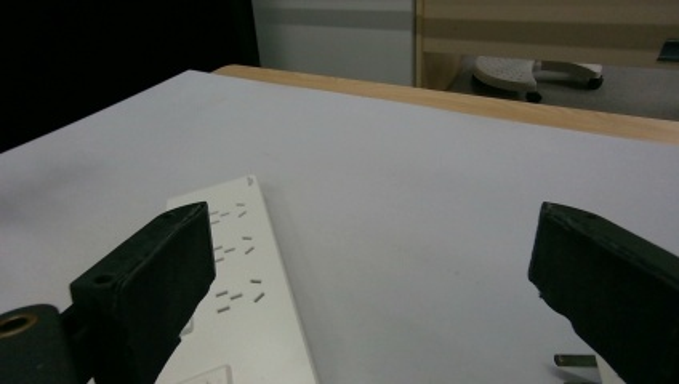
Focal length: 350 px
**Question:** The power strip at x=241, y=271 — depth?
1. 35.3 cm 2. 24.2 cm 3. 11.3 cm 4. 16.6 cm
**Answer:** 2. 24.2 cm

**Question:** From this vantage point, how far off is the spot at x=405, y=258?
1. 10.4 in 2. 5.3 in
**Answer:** 1. 10.4 in

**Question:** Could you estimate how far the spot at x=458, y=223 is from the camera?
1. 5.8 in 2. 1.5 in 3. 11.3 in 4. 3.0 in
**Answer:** 3. 11.3 in

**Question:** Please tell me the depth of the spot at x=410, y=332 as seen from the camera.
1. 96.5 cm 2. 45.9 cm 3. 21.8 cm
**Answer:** 3. 21.8 cm

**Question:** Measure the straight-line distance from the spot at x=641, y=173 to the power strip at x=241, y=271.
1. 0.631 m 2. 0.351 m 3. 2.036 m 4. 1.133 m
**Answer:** 2. 0.351 m

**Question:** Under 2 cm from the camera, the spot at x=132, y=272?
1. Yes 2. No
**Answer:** 2. No

